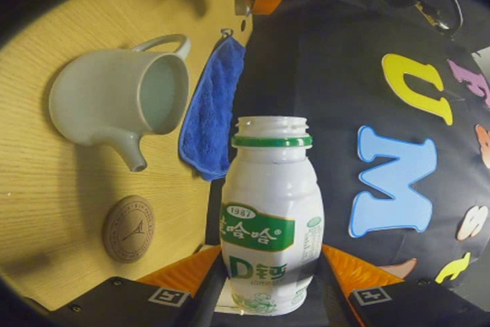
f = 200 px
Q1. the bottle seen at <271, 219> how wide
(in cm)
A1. 5.5 centimetres

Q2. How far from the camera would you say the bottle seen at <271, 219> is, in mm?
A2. 92 millimetres

